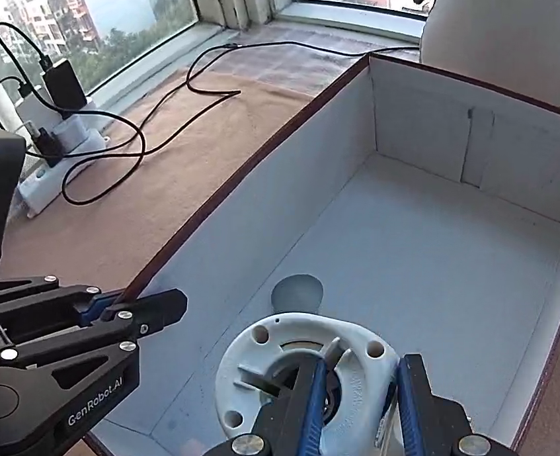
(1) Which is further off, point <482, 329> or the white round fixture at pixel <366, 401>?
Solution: point <482, 329>
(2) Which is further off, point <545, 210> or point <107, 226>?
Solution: point <107, 226>
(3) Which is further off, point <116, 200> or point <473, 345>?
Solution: point <116, 200>
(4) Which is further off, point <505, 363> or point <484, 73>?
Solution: point <484, 73>
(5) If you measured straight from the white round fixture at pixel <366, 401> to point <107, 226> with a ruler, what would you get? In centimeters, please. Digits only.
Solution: 34.5
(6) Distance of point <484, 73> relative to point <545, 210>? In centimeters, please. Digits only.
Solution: 14.5
